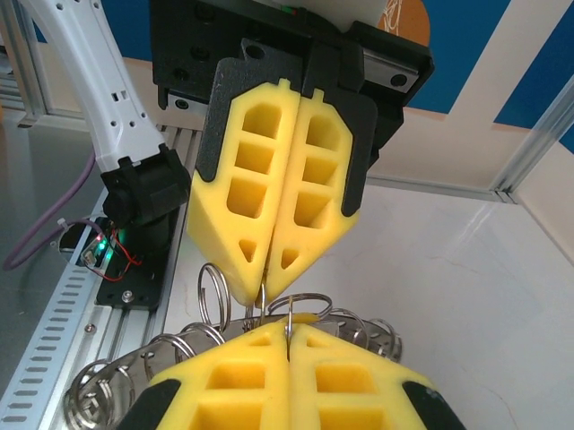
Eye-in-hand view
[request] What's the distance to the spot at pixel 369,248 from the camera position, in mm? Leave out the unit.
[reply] 572
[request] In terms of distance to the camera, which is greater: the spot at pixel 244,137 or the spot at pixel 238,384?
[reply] spot at pixel 244,137
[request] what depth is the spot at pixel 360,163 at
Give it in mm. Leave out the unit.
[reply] 109
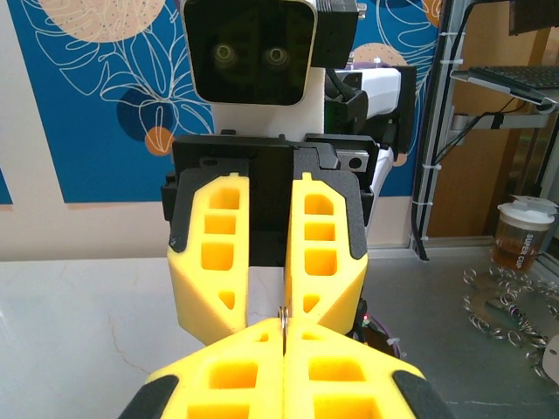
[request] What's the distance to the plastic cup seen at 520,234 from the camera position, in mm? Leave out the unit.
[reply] 683
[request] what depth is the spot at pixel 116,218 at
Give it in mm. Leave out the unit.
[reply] 768
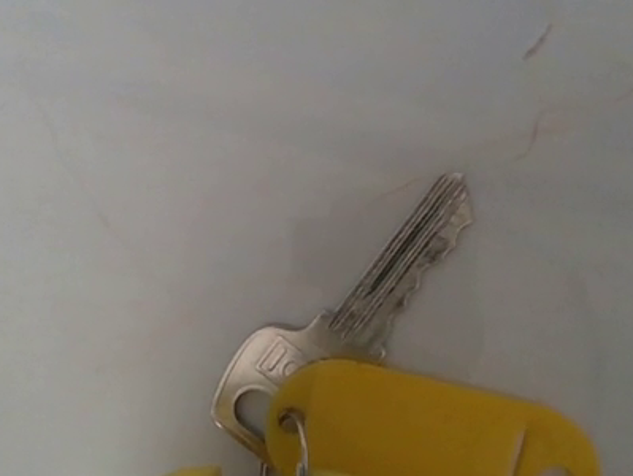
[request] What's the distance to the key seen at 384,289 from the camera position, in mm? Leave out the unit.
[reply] 97
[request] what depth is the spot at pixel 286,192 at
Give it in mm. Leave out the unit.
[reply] 99
